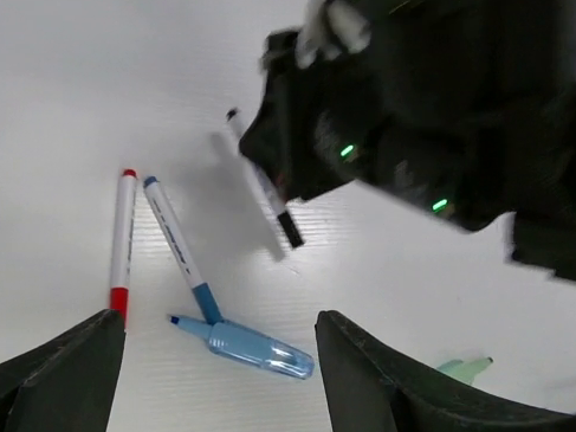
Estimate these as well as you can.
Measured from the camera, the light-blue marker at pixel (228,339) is 346mm away.
